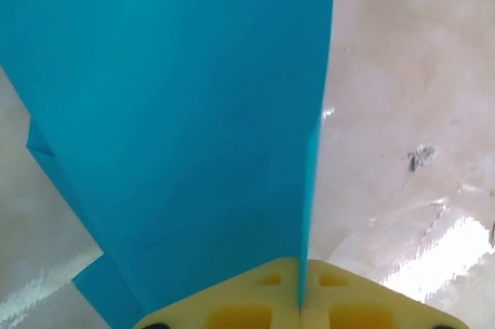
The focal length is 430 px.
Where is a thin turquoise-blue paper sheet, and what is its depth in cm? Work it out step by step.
Location: (147, 0)
Opposite edges: (22, 98), (321, 98)
Apparent size = 321 - 22 = 299 px
True size ~ 9.2 cm
Depth = focal length * true size / apparent size = 430 * 9.2 / 299 = 13.2 cm
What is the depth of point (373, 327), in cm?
7.2
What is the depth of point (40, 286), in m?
0.122
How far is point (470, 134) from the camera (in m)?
0.150
